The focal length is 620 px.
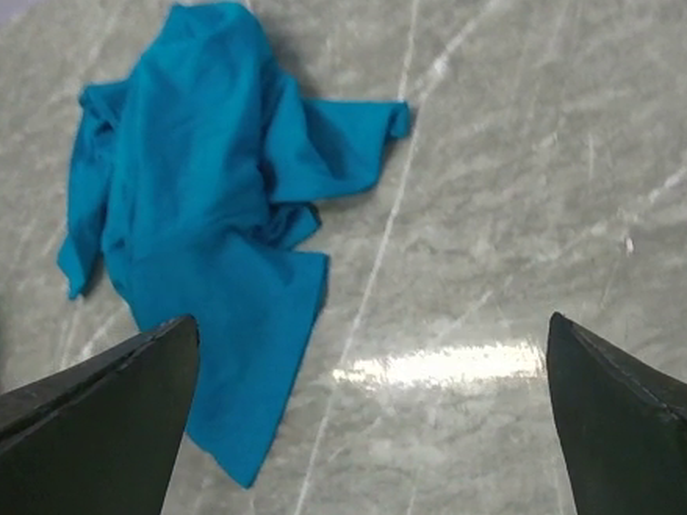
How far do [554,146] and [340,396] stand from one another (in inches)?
8.29

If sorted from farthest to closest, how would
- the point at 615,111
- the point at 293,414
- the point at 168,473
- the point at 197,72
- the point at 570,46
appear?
the point at 197,72 → the point at 293,414 → the point at 570,46 → the point at 615,111 → the point at 168,473

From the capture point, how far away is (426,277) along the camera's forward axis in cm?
39.5

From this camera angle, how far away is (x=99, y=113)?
21.62 inches

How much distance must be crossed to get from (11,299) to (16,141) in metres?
0.19

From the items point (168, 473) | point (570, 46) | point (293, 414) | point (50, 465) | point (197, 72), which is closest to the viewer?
point (50, 465)

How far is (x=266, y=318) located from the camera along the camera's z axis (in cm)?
43.6

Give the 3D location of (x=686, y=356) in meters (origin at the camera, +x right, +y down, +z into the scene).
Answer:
(0.177, 0.051, 0.304)

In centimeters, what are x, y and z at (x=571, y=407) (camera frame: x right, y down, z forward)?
(4.7, 3.1, 12.4)

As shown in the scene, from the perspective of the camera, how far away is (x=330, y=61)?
487mm

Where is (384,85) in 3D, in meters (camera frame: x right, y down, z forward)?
(0.030, -0.127, 0.453)

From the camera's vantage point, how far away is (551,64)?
1.266 feet

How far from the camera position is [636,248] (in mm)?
330

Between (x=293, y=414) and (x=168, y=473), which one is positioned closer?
(x=168, y=473)

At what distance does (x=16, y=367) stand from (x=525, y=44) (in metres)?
0.53

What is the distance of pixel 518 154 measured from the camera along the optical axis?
1.254 feet

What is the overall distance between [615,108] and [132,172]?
0.34 m

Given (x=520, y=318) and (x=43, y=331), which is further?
(x=43, y=331)

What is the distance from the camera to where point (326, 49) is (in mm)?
494

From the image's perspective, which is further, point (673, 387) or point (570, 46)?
point (570, 46)

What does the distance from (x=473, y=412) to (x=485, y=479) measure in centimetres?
3.8

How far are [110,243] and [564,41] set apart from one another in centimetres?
37.4

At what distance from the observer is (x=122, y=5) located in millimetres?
665
